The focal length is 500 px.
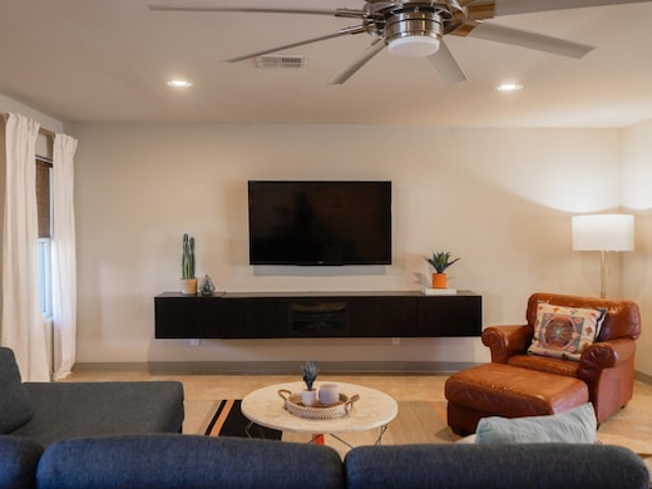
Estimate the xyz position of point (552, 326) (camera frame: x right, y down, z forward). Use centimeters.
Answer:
(167, 61, 376)

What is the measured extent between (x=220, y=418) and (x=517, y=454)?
110 inches

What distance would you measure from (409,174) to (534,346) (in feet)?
6.58

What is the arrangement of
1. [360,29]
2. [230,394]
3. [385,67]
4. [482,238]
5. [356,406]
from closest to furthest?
[360,29]
[356,406]
[385,67]
[230,394]
[482,238]

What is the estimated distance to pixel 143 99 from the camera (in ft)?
12.8

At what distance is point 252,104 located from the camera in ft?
13.4

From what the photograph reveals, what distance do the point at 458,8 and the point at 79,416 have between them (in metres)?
2.42

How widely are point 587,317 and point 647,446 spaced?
0.89 meters

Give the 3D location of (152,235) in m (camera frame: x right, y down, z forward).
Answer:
(-1.68, -0.09, 4.85)

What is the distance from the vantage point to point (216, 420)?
11.9 ft

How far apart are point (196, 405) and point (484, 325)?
2843 millimetres

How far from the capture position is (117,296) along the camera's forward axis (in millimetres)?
4841

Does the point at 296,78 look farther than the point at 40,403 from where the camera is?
Yes

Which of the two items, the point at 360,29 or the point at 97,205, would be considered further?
the point at 97,205

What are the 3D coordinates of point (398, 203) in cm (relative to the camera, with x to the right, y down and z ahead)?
(70, -40, 496)

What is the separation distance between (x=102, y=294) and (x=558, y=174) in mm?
4614

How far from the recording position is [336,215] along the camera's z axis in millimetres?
4810

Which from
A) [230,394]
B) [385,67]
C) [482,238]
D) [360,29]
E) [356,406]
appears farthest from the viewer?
[482,238]

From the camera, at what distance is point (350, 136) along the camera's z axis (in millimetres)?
4918

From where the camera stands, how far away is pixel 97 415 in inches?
95.7

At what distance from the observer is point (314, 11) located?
174 cm

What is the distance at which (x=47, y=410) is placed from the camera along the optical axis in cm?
252

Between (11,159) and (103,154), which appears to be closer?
(11,159)
